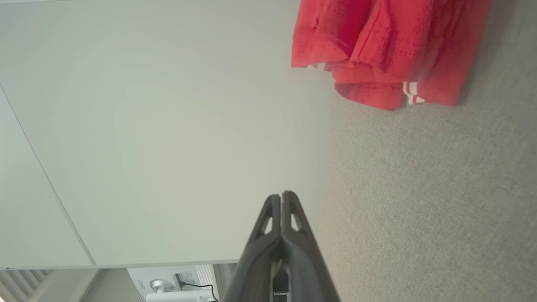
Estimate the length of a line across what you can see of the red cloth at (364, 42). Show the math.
True size: about 14.6 cm
Edge pixels: (293, 42), (479, 42)
Size in the image = 479 - 293 = 186 px
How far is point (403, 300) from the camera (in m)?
0.22
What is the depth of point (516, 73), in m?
0.12
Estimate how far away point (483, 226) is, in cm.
14.2
